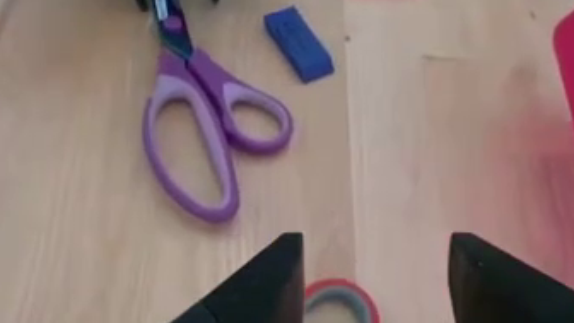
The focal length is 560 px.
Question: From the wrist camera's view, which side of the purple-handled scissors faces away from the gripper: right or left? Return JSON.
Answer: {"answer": "left"}

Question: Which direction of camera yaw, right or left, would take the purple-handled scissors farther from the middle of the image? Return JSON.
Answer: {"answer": "right"}

